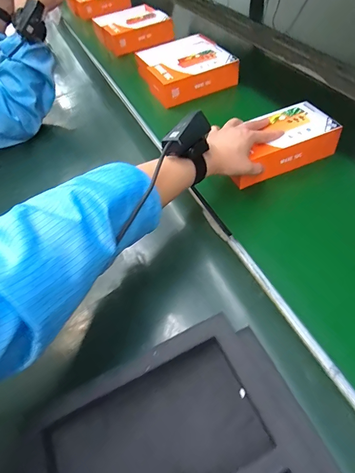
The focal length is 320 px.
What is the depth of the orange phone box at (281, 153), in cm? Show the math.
Edges: (231, 177), (340, 136)
Actual size ~ 20.4 cm
Apparent size = sqrt((340 - 231)**2 + (177 - 136)**2) = 116 px
Distance from the camera = focal length * actual size / apparent size = 320 * 20.4 / 116 = 56.3 cm
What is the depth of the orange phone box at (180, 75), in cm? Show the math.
Edges: (148, 88), (237, 58)
Actual size ~ 22.7 cm
Apparent size = sqrt((237 - 148)**2 + (88 - 58)**2) = 94 px
Distance from the camera = focal length * actual size / apparent size = 320 * 22.7 / 94 = 77.3 cm
